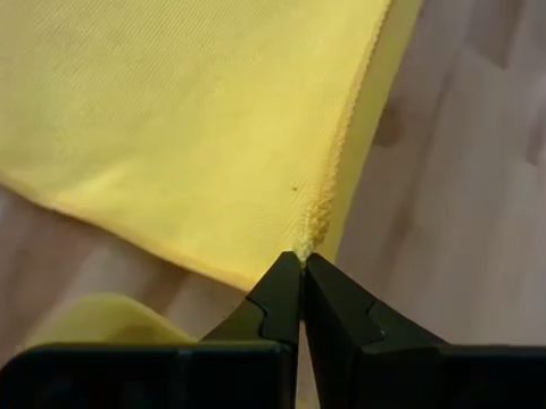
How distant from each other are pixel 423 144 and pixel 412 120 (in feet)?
0.056

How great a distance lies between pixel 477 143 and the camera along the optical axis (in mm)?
245

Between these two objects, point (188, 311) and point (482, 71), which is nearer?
point (188, 311)

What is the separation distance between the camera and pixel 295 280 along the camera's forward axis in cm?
8.4

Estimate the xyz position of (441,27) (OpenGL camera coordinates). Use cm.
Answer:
(12.3, 12.9, -26.6)

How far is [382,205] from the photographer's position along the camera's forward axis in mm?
214

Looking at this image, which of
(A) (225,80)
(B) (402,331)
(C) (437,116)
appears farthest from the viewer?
(C) (437,116)

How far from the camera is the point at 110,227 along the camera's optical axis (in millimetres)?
169

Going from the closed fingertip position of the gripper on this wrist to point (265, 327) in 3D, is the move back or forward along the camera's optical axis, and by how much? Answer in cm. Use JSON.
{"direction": "back", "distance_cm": 4.7}

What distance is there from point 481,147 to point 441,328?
0.125 meters

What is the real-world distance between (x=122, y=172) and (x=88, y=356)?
15.3 cm

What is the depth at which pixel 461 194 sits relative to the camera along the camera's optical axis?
0.230m

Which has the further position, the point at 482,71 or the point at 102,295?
the point at 482,71

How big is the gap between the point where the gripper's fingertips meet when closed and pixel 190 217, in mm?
83

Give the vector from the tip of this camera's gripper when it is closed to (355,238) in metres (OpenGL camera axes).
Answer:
(0.035, 0.001, -0.094)

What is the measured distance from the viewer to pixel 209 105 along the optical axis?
0.185 m

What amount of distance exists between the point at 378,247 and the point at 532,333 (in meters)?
0.111

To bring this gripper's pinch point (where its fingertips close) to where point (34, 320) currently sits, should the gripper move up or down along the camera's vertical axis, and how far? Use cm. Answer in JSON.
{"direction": "down", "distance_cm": 2.9}

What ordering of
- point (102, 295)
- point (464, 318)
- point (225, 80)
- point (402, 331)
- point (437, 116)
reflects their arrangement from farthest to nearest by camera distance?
point (437, 116), point (464, 318), point (225, 80), point (102, 295), point (402, 331)

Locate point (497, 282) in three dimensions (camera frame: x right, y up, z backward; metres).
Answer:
(0.136, -0.047, -0.220)

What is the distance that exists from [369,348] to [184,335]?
12.9 centimetres

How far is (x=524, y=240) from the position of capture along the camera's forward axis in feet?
0.769

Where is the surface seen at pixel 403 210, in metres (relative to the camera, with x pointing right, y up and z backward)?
(0.077, -0.004, -0.216)

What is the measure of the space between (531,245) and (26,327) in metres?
0.283

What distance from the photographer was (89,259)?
0.166m

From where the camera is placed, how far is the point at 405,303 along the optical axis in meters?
0.201

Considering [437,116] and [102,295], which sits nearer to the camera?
[102,295]
